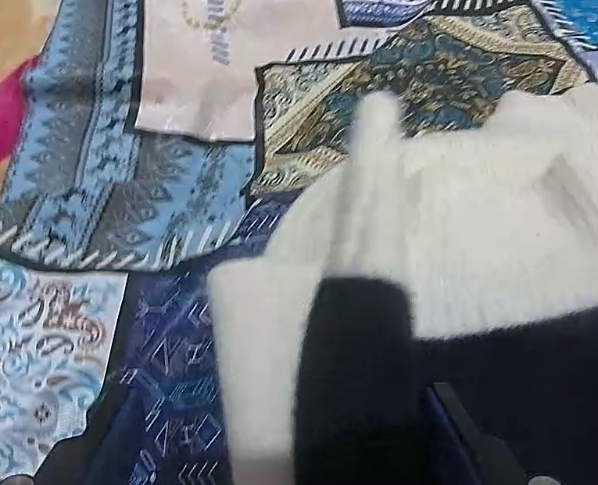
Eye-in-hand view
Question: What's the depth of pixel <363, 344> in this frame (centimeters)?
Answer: Approximately 11.6 cm.

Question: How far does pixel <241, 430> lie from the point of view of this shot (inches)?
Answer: The depth is 5.3 in.

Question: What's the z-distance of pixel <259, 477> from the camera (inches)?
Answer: About 4.9 in.

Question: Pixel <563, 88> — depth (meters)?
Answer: Approximately 0.260 m.

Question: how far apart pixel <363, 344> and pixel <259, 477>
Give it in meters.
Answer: My estimate is 0.051 m.

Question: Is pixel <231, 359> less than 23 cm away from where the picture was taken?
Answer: Yes.

